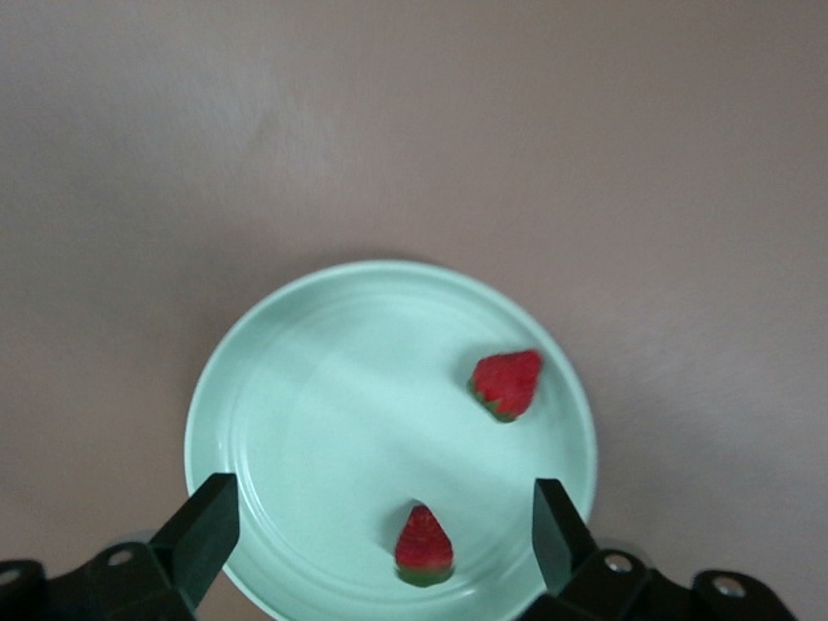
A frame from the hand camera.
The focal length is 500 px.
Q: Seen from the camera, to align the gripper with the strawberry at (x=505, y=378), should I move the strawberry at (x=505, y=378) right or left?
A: Left.
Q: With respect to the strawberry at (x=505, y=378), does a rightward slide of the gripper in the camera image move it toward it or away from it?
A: Toward it.
